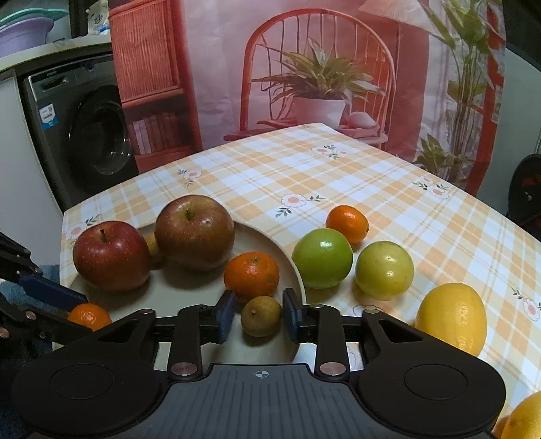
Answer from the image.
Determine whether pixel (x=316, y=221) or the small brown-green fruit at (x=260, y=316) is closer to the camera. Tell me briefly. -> It's the small brown-green fruit at (x=260, y=316).
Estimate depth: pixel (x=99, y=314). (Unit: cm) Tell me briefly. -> 14.8 centimetres or so.
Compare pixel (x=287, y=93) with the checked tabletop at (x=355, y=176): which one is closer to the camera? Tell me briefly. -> The closer one is the checked tabletop at (x=355, y=176).
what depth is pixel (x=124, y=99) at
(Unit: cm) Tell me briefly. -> It's about 52.8 centimetres away.
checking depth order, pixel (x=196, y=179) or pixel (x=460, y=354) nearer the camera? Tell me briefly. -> The closer one is pixel (x=460, y=354).
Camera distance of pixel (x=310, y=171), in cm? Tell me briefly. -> The camera is 36.0 centimetres from pixel (x=310, y=171).
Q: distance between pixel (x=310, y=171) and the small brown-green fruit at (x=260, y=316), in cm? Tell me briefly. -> My estimate is 26.6 centimetres.
